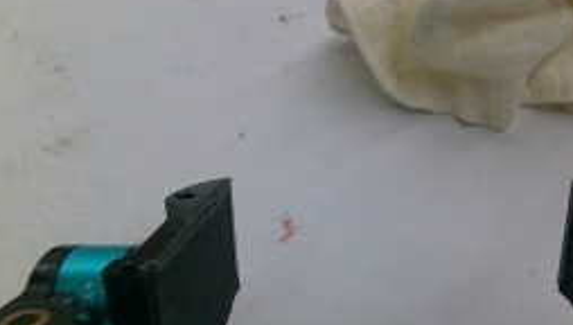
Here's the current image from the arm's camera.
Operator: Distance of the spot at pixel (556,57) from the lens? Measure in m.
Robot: 0.205 m
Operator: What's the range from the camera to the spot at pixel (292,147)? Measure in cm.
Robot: 20.9 cm
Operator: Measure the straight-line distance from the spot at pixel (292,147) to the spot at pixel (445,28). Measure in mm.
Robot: 81 mm
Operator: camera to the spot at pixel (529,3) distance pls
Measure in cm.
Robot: 18.9 cm
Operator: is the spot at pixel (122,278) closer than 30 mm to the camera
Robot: no
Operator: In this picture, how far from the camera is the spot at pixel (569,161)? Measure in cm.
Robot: 18.9 cm
